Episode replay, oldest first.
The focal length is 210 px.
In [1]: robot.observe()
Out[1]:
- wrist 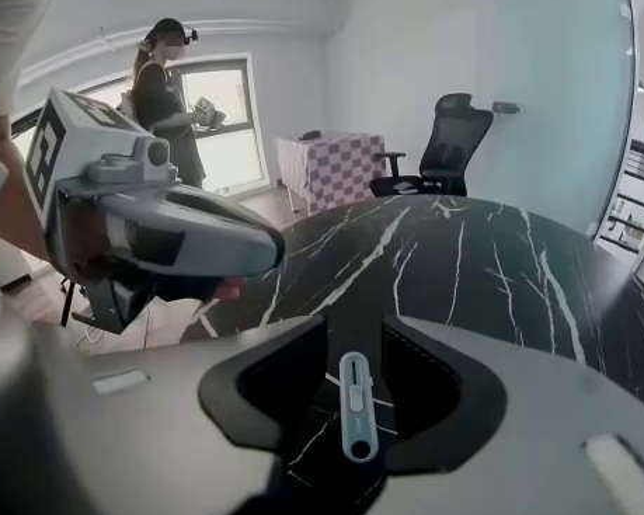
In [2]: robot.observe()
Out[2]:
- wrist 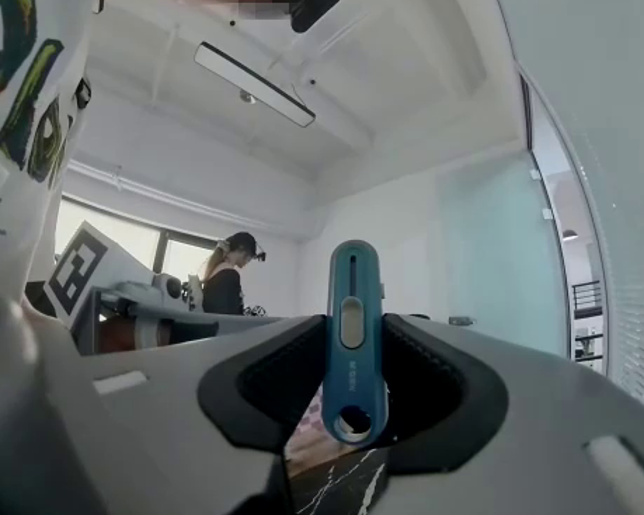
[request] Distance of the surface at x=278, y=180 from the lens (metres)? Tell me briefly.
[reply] The depth is 3.27 meters.
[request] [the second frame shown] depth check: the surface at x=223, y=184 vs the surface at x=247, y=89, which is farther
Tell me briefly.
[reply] That's the surface at x=223, y=184.
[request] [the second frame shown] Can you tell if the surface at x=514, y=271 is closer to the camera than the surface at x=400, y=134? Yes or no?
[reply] Yes.
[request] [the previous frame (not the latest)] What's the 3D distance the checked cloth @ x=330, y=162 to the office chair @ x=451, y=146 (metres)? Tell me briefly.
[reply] approx 0.91 meters
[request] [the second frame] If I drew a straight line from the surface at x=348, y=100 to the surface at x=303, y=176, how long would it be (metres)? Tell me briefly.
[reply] Somewhere around 1.61 meters.
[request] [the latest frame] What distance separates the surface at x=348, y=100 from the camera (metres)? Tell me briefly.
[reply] I'd estimate 2.23 meters.
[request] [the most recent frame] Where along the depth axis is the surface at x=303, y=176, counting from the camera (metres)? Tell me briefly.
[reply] Approximately 3.59 meters.
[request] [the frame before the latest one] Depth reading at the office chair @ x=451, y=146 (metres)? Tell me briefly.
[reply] Approximately 1.20 meters.
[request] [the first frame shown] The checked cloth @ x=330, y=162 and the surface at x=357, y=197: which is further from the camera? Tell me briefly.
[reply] The surface at x=357, y=197 is more distant.
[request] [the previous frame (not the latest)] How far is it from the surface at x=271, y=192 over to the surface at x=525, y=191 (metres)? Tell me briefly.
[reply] The distance is about 3.06 meters.
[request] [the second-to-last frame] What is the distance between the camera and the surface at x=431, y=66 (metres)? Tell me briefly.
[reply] It's about 1.20 meters away.
